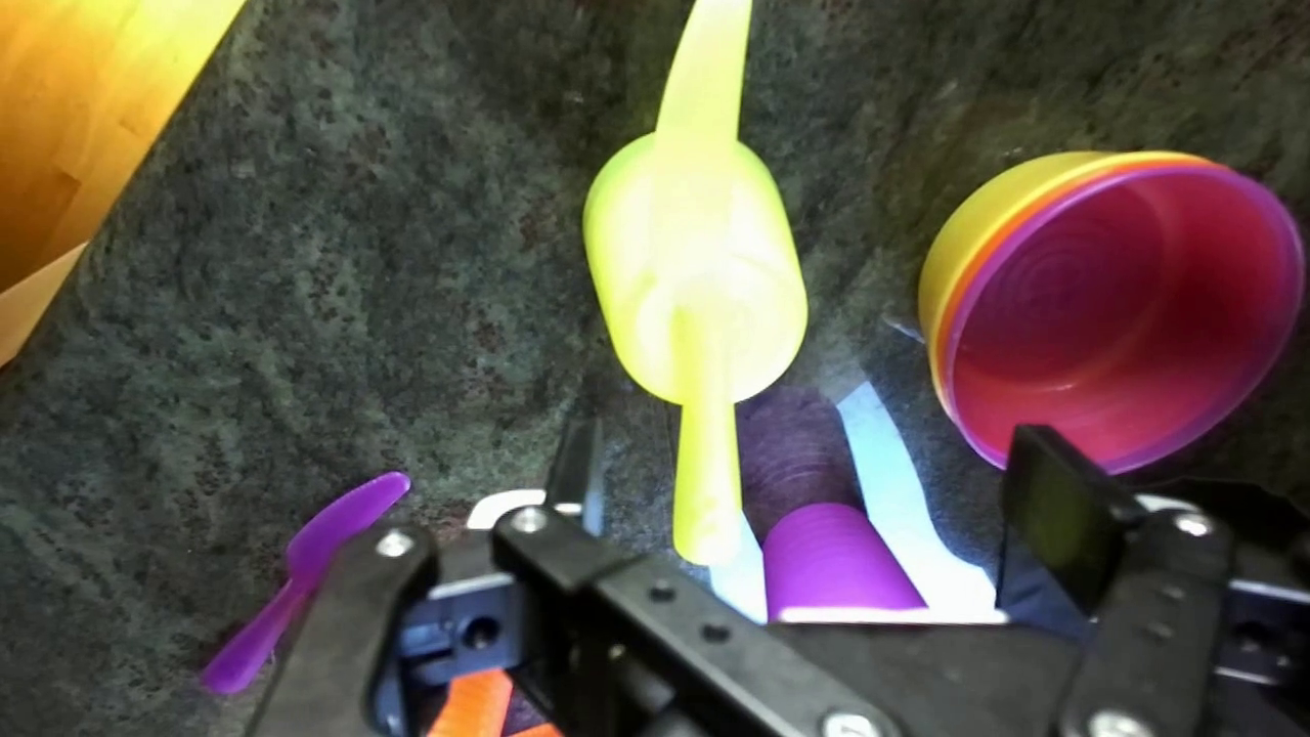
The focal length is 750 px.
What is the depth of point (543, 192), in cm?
27.4
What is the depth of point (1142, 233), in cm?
27.7
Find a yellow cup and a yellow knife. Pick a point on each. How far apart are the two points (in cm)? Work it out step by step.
Yellow cup: pixel (769, 276), depth ≈ 20.7 cm
Yellow knife: pixel (701, 255), depth ≈ 20.1 cm
Difference in the image plane ≈ 2.0 cm
Depth difference = 20.7 - 20.1 = 0.6 cm
Straight-line distance = √(difference in the image plane² + depth difference²) = √(2.0² + 0.6²) = 2.1 cm
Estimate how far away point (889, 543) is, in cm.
37.8
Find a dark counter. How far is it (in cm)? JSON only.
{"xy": [409, 266], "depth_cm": 28.5}
